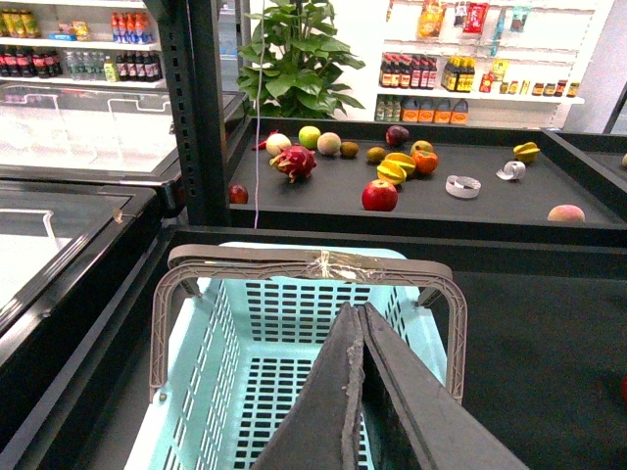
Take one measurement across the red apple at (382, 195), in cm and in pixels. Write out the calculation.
Physical span ≈ 9.5 cm
Endpoints: (361, 195), (397, 195)
Span in pixels = 397 − 361 = 36 px
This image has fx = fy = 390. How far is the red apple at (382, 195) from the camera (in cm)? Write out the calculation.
Depth = focal length × physical span / span in pixels = 390 × 9.5 / 36 = 102.9 cm
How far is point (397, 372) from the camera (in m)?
0.07
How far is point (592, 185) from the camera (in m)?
1.27
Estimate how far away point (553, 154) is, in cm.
148.8
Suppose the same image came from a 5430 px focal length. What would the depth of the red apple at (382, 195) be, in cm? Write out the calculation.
Depth = focal length × physical span / span in pixels = 5430 × 9.5 / 36 = 1432.9 cm
